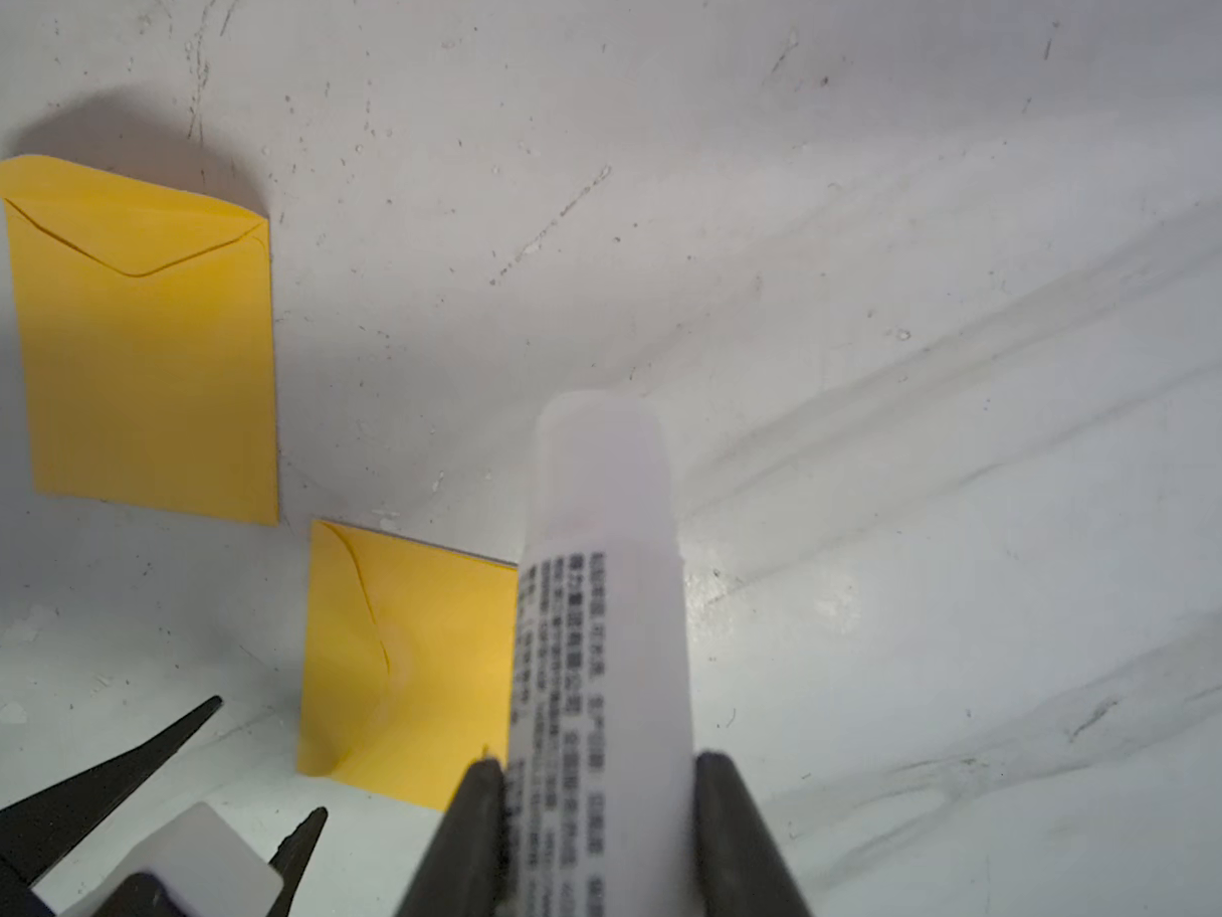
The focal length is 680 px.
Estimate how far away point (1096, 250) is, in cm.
20.5
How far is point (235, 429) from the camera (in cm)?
26.3
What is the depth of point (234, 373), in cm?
25.8
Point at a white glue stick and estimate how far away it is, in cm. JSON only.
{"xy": [601, 911], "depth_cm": 6.9}
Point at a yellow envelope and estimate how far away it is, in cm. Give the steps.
Location: (139, 265)
Edges: (121, 176), (134, 504)
Size in pixels = √((134 − 121)² + (504 − 176)²) = 328 px
Actual size ≈ 12.0 cm
Depth = focal length × actual size ÷ size in pixels = 680 × 12.0 ÷ 328 = 24.9 cm
